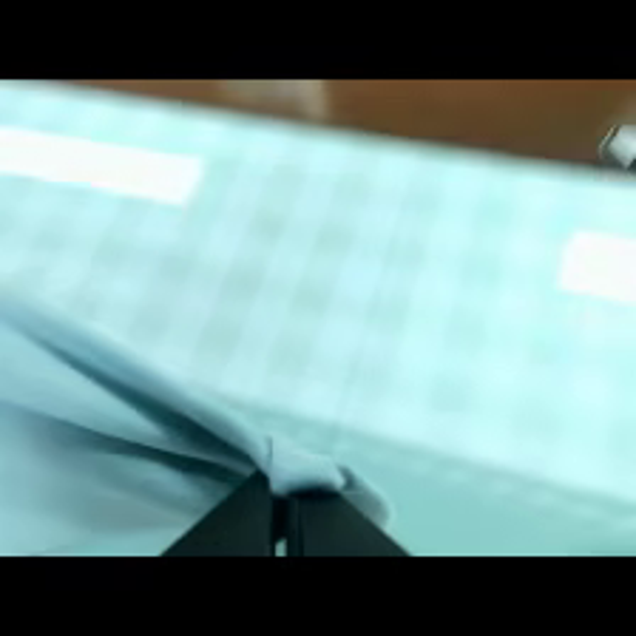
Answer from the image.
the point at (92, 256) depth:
74 centimetres
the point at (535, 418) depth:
60 centimetres
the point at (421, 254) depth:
70 centimetres
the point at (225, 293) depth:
70 centimetres
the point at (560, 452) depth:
58 centimetres
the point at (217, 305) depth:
70 centimetres
